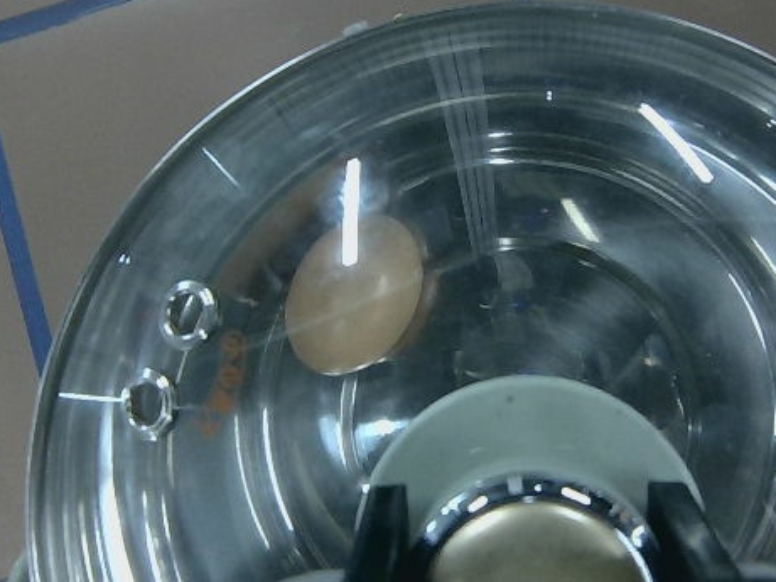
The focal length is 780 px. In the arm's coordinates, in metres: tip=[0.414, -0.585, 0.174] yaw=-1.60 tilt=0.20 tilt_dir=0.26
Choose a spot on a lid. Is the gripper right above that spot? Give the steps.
Lid: at (604, 198)
Spot straight below the gripper: (525, 527)
Error right in the picture ≈ 0.030 m
Error up in the picture ≈ 0.080 m
Picture right, in the arm's axes = (cos(yaw), sin(yaw)) = (cos(-1.60), sin(-1.60)) = (-0.029, -1.000)
Picture up, in the arm's axes = (-sin(yaw), cos(yaw)) = (1.000, -0.029)
Move = error right × picture right + error up × picture up = 0.030 × (-0.029, -1.000) + 0.080 × (1.000, -0.029) = (0.079, -0.032) m
Goal = tip + move = (0.414, -0.585) + (0.079, -0.032) = (0.493, -0.617) m
Distance to move = √(0.079² + (-0.032)²) = 0.085 m
Lined up (within 0.02 m)? 0.085 ≥ 0.02, so no
